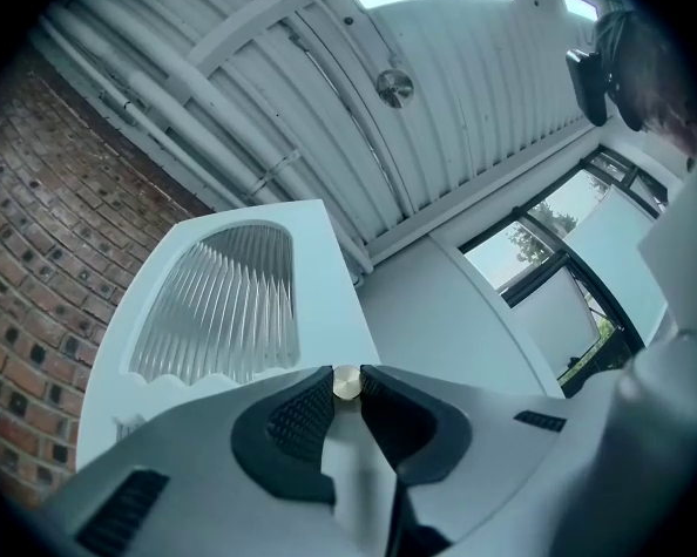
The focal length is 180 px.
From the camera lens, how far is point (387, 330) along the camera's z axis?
124.6 cm

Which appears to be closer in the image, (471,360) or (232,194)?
(232,194)

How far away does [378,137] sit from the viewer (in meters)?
1.043

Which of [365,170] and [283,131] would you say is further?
[365,170]

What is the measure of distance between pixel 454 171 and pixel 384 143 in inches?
28.81

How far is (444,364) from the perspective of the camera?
0.939 meters

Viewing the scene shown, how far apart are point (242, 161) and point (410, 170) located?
119.7 cm

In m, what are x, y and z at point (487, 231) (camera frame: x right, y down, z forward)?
(1.389, -0.471, 1.507)

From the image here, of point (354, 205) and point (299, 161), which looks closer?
point (299, 161)

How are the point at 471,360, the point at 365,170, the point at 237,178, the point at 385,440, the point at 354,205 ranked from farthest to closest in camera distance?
the point at 354,205 → the point at 365,170 → the point at 471,360 → the point at 237,178 → the point at 385,440

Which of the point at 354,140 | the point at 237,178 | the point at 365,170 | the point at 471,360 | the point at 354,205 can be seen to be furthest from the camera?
the point at 354,205

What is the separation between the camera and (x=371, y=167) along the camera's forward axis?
3.962 ft

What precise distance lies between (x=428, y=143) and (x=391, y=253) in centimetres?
96.0

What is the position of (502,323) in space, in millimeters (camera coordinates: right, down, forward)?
(936, 264, 874)

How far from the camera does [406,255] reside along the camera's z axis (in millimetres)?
1518

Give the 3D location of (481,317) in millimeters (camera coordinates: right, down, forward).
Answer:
(837, 239, 964)

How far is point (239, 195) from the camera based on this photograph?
790 millimetres

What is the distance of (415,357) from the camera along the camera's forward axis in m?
1.048

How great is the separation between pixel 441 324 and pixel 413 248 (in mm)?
721

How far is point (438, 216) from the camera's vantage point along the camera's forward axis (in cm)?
140.1

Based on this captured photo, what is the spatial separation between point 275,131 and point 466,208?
1620 mm

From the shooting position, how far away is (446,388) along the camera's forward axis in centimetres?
7.1

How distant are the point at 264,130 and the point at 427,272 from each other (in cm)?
150.0
